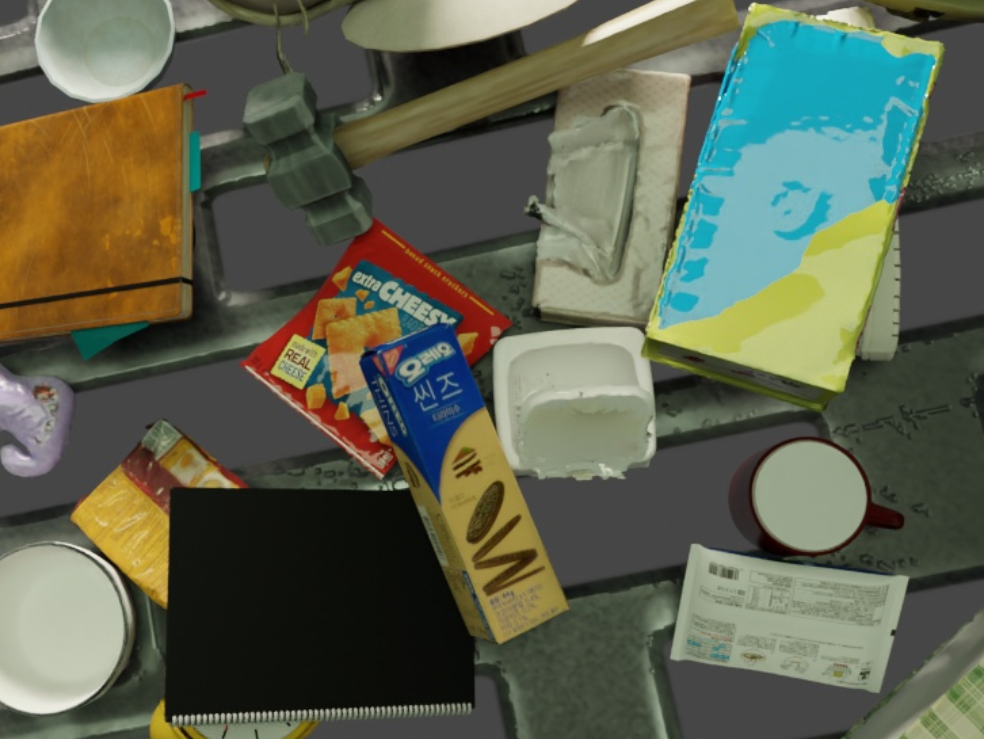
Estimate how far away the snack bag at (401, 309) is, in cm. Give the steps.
Endpoints: (439, 266), (308, 421)
Real size ≈ 14.3 cm
Size in the image = √((439 − 308)² + (421 − 266)²) = 203 px
Focal length ≈ 1240 px
Depth = focal length × real size ÷ size in the image = 1240 × 14.3 ÷ 203 = 87.3 cm
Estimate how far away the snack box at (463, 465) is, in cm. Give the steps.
Endpoints: (402, 337), (524, 633)
Real size ≈ 21.1 cm
Size in the image = √((524 − 402)² + (633 − 337)²) = 320 px
Depth = focal length × real size ÷ size in the image = 1240 × 21.1 ÷ 320 = 81.8 cm
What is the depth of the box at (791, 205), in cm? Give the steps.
Endpoints: (848, 25), (737, 386)
Real size ≈ 22.9 cm
Size in the image = √((848 − 737)² + (386 − 25)²) = 378 px
Depth = focal length × real size ÷ size in the image = 1240 × 22.9 ÷ 378 = 75.1 cm
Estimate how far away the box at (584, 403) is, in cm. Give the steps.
Endpoints: (493, 403), (654, 403)
Real size ≈ 10.4 cm
Size in the image = 654 − 493 = 161 px
Depth = focal length × real size ÷ size in the image = 1240 × 10.4 ÷ 161 = 80.1 cm
